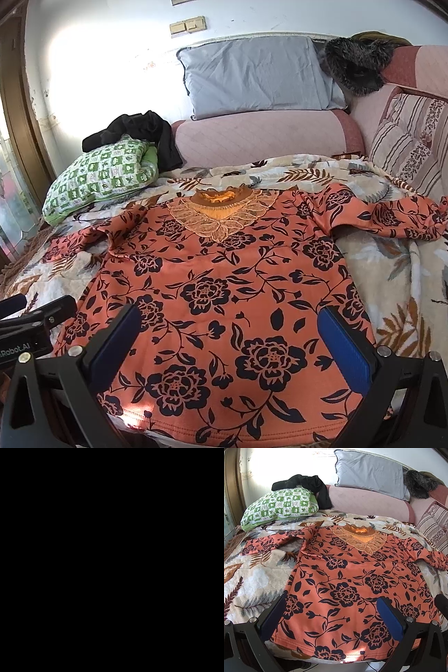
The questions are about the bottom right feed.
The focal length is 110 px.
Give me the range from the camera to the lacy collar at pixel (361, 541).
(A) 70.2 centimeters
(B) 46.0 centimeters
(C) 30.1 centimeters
(B) 46.0 centimeters
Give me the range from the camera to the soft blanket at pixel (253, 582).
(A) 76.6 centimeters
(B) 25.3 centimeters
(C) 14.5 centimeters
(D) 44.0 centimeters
(B) 25.3 centimeters
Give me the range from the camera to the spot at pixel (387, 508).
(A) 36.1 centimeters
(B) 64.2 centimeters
(B) 64.2 centimeters
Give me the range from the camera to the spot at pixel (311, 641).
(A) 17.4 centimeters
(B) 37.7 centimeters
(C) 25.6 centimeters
(A) 17.4 centimeters
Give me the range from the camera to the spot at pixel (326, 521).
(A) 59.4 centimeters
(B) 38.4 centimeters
(A) 59.4 centimeters
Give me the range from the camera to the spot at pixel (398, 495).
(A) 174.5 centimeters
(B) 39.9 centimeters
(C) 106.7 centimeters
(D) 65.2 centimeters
(D) 65.2 centimeters
